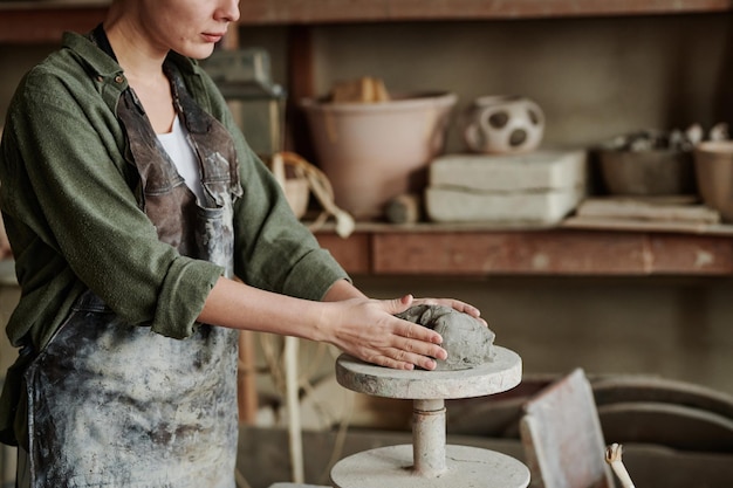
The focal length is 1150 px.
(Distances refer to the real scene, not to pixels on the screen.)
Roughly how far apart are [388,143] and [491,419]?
91 centimetres

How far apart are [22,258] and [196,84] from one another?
1.45 ft

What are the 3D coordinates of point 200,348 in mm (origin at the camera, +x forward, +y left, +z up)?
(1982, 286, -180)

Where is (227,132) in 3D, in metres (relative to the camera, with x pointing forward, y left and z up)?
(2.05, 0.25, 0.20)

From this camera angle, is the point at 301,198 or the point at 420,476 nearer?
the point at 420,476

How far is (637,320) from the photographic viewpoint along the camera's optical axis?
3963 millimetres

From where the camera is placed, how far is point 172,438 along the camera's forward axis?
1.96m

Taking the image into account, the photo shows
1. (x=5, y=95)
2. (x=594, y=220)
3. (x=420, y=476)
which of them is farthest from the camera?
(x=5, y=95)

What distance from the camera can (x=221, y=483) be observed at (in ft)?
6.78

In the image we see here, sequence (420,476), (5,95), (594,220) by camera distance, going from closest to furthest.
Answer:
1. (420,476)
2. (594,220)
3. (5,95)

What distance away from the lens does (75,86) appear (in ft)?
5.90

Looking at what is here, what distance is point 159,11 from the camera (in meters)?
1.82

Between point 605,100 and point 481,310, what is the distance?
0.86m

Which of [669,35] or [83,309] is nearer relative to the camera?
[83,309]

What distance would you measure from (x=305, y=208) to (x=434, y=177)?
42 centimetres

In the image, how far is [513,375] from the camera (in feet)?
5.80

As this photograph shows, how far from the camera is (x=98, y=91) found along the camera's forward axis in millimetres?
1837

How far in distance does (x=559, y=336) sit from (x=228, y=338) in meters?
2.20

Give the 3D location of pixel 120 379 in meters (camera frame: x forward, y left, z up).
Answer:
(1.90, 0.41, -0.22)

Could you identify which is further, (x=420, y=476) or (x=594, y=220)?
(x=594, y=220)

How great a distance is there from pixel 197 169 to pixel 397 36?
2.13 metres

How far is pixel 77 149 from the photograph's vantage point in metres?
1.74

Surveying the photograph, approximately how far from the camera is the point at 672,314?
3.93m
